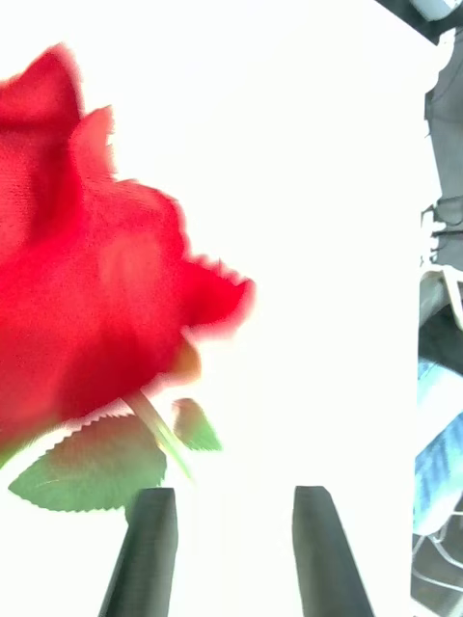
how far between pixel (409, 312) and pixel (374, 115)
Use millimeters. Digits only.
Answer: 99
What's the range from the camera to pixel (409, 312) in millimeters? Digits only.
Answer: 193
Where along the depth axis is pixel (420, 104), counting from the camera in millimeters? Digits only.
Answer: 176
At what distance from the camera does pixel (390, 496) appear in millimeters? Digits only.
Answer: 207
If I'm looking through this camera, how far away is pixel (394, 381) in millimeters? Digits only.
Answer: 199
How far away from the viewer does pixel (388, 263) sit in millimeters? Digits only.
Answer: 193
